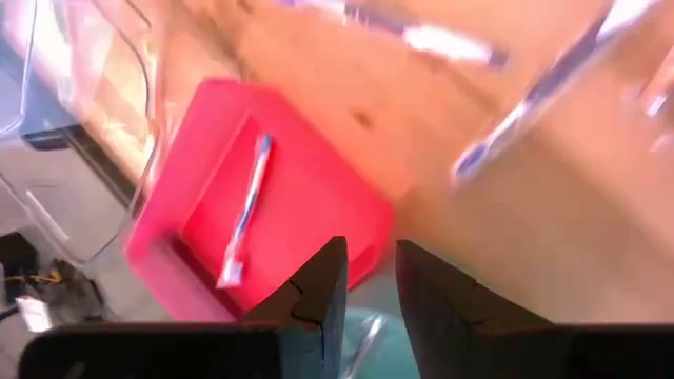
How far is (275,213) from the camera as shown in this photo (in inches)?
13.48

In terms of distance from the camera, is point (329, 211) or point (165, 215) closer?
point (329, 211)

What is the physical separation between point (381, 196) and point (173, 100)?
24.5cm

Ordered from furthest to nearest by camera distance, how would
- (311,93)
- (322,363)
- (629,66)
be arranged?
(311,93), (629,66), (322,363)

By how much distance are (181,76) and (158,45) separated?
0.131 feet

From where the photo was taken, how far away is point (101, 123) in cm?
42.4

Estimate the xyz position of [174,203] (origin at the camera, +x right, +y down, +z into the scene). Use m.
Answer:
(-0.176, 0.012, 0.361)

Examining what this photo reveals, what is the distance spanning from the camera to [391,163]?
275 millimetres

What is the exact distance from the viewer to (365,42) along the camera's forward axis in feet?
0.837

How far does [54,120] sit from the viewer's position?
404 millimetres

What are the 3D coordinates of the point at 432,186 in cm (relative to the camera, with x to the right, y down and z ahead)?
(7.2, -0.5, 26.6)

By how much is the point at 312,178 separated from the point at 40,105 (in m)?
0.337

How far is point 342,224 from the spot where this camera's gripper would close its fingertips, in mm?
202

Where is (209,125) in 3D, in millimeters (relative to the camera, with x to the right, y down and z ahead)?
(-113, -58, 295)

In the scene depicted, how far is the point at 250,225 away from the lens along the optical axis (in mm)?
363

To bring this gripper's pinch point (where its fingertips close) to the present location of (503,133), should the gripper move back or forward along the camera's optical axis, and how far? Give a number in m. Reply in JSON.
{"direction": "forward", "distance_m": 0.121}

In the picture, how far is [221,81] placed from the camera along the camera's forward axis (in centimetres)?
25.3

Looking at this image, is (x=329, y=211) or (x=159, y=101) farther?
(x=159, y=101)

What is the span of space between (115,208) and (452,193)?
392mm

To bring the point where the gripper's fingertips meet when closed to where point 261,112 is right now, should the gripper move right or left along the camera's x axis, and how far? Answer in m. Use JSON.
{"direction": "left", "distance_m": 0.066}

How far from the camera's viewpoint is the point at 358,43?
25.8cm

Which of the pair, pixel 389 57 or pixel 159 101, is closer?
pixel 389 57

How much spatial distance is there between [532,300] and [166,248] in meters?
0.379

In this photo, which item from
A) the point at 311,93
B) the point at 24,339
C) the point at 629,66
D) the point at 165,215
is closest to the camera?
the point at 629,66

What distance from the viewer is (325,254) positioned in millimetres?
92

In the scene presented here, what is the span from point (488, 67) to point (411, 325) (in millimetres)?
195

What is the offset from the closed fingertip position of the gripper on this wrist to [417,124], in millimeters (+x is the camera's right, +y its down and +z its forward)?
(48, -70, 147)
